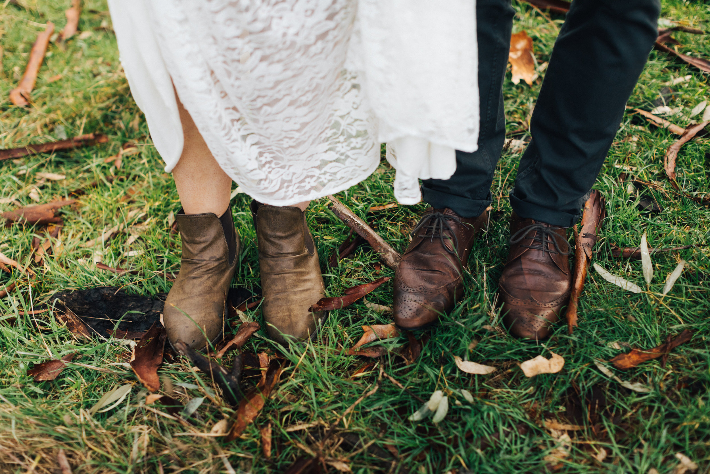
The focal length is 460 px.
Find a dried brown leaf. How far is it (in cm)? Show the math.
Position in the image: (347, 296)
Opposite edges: (309, 310), (389, 278)
Apparent span = sqrt((389 - 309)^2 + (310 - 278)^2) = 86 px
Actual span ≈ 13.6 cm
Distance = focal length * actual span / apparent span = 460 * 13.6 / 86 = 72.7 cm
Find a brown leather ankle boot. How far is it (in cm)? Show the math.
Position in the image: (202, 278)
Opposite edges: (189, 345), (213, 215)
Apparent span = sqrt((213 - 189)^2 + (345 - 215)^2) = 132 px
Actual span ≈ 20.8 cm
Distance = focal length * actual span / apparent span = 460 * 20.8 / 132 = 72.5 cm
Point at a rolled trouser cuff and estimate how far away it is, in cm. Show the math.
Position in the image: (543, 213)
Opposite edges: (510, 205), (576, 222)
Apparent span = sqrt((576 - 510)^2 + (222 - 205)^2) = 68 px
Actual span ≈ 10.5 cm
Distance = focal length * actual span / apparent span = 460 * 10.5 / 68 = 71.0 cm
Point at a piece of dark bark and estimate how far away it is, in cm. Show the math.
Position in the image: (585, 250)
Opposite edges: (569, 332), (596, 190)
Apparent span = sqrt((596 - 569)^2 + (332 - 190)^2) = 145 px
Actual span ≈ 23.5 cm
Distance = focal length * actual span / apparent span = 460 * 23.5 / 145 = 74.6 cm
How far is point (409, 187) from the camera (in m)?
0.57
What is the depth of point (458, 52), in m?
0.48
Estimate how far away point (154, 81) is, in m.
0.55
